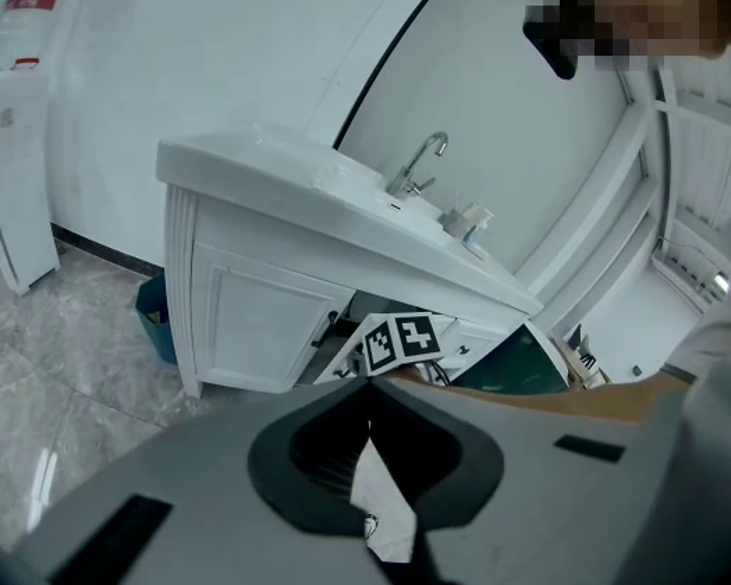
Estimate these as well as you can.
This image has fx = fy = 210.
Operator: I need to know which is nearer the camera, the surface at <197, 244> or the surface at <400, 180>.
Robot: the surface at <197, 244>
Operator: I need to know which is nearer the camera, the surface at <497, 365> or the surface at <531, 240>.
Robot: the surface at <497, 365>
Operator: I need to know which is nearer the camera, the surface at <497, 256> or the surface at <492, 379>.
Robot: the surface at <492, 379>
